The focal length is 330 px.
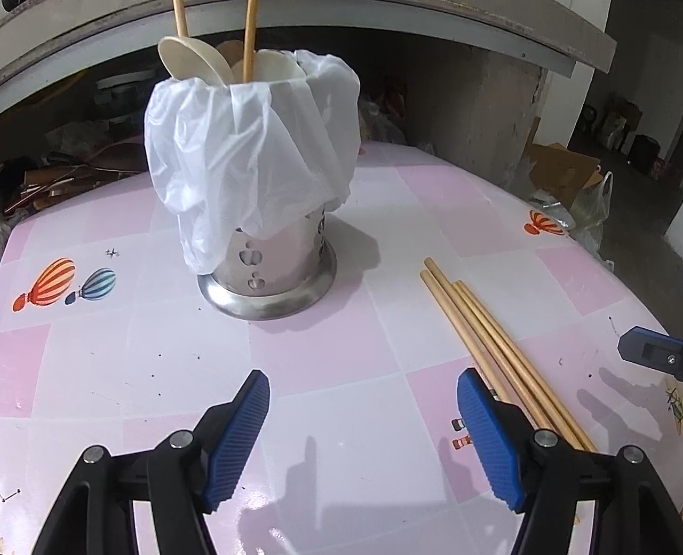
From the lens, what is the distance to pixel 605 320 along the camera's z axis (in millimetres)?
255

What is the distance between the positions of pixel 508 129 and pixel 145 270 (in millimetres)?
545

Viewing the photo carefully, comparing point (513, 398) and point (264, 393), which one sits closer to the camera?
point (264, 393)

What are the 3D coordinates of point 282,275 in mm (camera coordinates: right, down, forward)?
(-42, -2, 230)

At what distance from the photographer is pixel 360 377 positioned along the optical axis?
0.211 meters

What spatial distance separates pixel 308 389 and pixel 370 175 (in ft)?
0.944

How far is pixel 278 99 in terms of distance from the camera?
0.135 metres

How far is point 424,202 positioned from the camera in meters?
0.366

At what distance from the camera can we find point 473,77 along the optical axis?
0.398 metres

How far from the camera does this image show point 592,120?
2940 millimetres

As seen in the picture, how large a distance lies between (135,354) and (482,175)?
555 mm

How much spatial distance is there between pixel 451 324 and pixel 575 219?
121.5cm

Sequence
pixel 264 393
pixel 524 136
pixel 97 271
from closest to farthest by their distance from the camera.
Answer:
1. pixel 264 393
2. pixel 97 271
3. pixel 524 136

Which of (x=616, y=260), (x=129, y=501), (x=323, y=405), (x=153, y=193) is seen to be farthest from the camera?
(x=616, y=260)

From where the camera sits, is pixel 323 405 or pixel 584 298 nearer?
pixel 323 405

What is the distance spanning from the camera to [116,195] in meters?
0.332

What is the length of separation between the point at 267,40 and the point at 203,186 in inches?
28.20

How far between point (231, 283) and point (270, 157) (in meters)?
0.115

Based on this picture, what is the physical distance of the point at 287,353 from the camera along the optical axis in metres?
0.221

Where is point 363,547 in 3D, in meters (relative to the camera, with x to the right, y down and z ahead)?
(0.009, 0.145, 0.132)

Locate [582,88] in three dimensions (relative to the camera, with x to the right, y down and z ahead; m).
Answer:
(1.008, -0.839, 0.945)

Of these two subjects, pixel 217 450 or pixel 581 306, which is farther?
pixel 581 306

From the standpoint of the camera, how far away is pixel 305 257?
238mm
